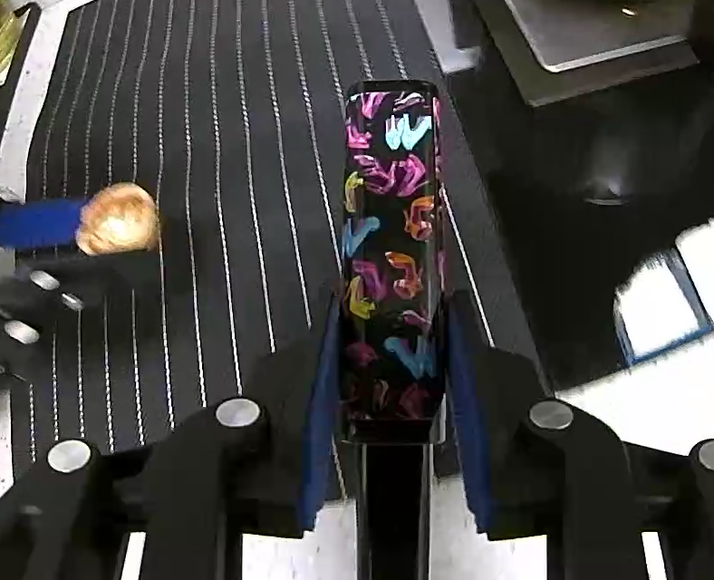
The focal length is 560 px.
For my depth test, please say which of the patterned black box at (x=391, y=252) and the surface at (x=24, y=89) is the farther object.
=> surface at (x=24, y=89)
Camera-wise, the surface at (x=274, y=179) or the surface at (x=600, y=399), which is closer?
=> surface at (x=600, y=399)
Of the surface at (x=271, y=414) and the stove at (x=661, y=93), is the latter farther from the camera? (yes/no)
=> yes
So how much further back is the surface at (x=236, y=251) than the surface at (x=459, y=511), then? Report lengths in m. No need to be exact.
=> 0.07
